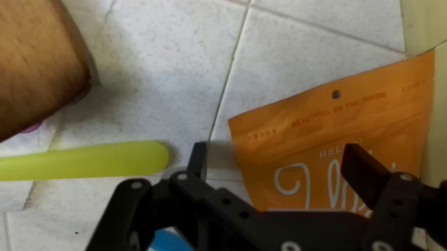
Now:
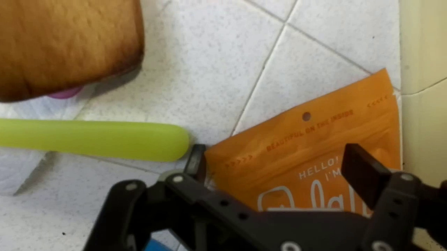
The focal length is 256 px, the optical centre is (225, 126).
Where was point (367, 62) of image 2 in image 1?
[357, 28]
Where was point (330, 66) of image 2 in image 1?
[311, 42]
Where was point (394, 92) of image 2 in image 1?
[396, 56]
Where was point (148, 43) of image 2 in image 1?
[100, 58]
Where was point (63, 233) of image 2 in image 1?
[76, 232]
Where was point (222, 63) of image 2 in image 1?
[185, 64]
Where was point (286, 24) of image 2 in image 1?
[250, 6]
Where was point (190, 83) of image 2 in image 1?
[155, 89]
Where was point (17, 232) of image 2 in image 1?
[37, 236]
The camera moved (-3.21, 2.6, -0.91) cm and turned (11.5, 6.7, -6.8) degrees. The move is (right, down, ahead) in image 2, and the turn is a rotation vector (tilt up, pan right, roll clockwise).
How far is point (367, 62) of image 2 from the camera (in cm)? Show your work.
Match in image 1: (357, 28)
Lens distortion: small
With the camera's turn undone = (357, 28) rotated by (-11.5, -6.7, 6.8) degrees = (323, 100)
Shift in x = 323 - 367 = -44 px
Pixels from centre = 323 - 225 = 98 px
Depth = (focal length · move right - pixels from centre · move ahead) / shift = (256 · (-3.21) - 98 · (-0.91)) / (-44) = (-821.76 - (-89.18)) / (-44) = -732.58 / (-44) = 16.6 cm
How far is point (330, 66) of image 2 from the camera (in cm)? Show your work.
Match in image 1: (311, 42)
Lens distortion: small
With the camera's turn undone = (311, 42) rotated by (-11.5, -6.7, 6.8) degrees = (282, 106)
Shift in x = 282 - 330 = -48 px
Pixels from centre = 282 - 225 = 57 px
Depth = (focal length · move right - pixels from centre · move ahead) / shift = (256 · (-3.21) - 57 · (-0.91)) / (-48) = (-821.76 - (-51.87)) / (-48) = -769.89 / (-48) = 16.0 cm
